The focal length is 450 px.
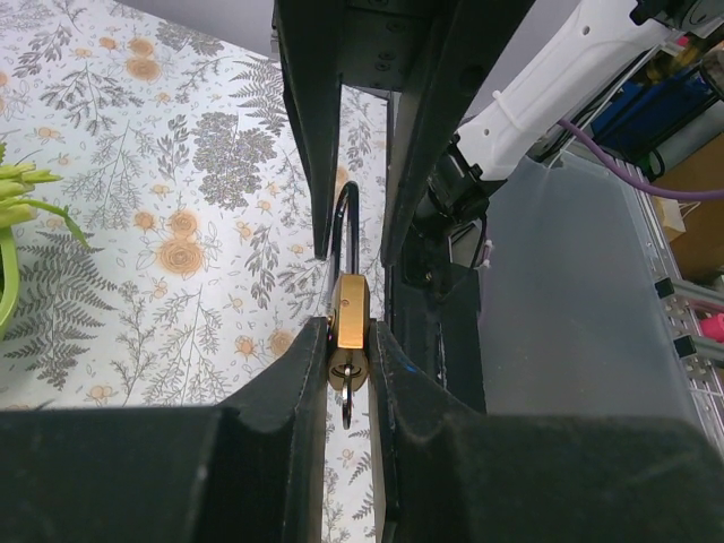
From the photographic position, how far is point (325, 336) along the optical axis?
12.6cm

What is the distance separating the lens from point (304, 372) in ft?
0.314

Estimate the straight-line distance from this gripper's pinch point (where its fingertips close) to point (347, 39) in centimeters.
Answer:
10.4

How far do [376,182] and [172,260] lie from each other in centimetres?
29.8

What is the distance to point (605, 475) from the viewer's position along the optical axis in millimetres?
31

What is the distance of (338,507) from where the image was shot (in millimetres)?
407

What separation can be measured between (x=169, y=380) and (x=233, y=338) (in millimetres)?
71

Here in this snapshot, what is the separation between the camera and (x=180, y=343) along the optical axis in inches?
16.66

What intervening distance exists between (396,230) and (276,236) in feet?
1.193

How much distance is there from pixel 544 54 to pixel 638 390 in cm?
49.2

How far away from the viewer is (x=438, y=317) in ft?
1.811

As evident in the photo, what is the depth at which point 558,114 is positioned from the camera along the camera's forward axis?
0.422 m

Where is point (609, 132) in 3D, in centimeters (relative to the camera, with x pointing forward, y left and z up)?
(208.4, -121.5, 67.7)

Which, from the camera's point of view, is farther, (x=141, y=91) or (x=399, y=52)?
(x=141, y=91)

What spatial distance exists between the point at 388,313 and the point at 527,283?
0.246 metres

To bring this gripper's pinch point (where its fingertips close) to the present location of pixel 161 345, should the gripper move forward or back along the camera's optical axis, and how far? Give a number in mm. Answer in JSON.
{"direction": "forward", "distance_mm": 266}

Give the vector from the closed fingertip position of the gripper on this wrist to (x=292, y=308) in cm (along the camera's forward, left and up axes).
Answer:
(33.5, 6.5, -1.7)

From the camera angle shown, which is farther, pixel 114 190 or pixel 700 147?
pixel 700 147

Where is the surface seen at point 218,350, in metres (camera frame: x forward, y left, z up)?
(0.434, 0.131, -0.073)

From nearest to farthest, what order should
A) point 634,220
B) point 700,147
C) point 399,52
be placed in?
point 399,52, point 634,220, point 700,147

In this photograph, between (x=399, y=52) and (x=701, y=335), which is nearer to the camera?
(x=399, y=52)

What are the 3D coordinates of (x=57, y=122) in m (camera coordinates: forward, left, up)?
(0.484, 0.327, 0.169)

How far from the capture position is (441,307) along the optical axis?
0.561 meters

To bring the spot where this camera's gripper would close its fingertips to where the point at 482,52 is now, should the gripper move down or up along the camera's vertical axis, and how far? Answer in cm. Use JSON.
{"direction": "up", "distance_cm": 8.4}

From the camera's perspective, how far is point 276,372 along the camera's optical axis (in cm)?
9.6

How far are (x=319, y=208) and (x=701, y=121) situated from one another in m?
2.500

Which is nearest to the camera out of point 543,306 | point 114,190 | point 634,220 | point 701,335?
point 114,190
